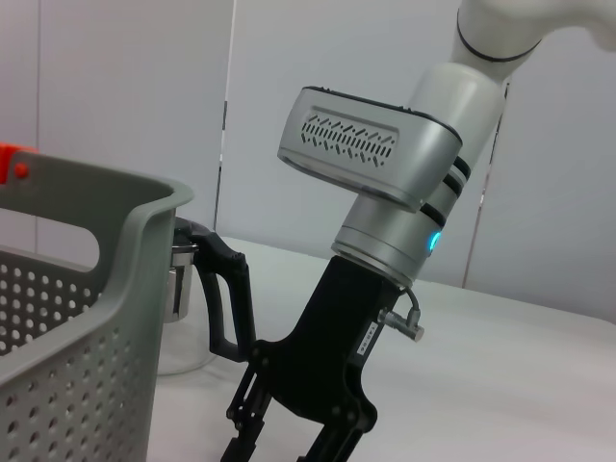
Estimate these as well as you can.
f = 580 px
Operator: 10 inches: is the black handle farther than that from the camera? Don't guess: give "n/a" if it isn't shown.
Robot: yes
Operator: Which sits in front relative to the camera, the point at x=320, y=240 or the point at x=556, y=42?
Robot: the point at x=556, y=42
